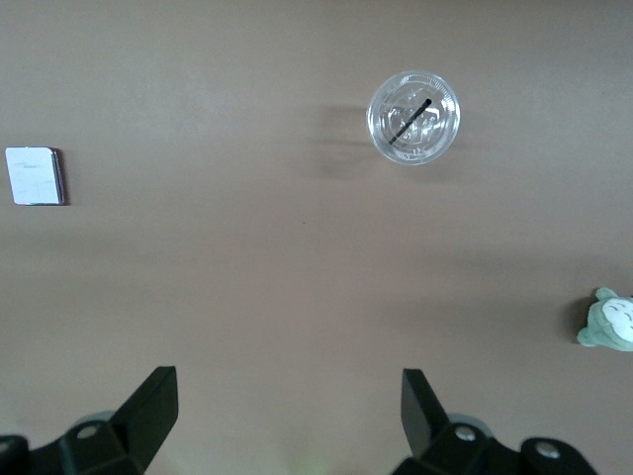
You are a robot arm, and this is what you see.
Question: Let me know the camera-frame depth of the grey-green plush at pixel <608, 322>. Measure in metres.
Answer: Approximately 0.537 m.

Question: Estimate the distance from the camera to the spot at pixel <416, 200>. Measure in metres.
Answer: 0.571 m or so.

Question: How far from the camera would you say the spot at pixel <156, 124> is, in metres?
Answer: Somewhere near 0.568 m.

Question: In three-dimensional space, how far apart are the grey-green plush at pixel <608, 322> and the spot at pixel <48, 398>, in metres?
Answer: It's about 0.922 m.

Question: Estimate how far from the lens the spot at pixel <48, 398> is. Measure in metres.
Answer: 0.680 m from the camera.

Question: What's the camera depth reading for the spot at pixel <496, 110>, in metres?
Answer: That's 0.537 m.

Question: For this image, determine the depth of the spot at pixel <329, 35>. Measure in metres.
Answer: I'd say 0.528 m.

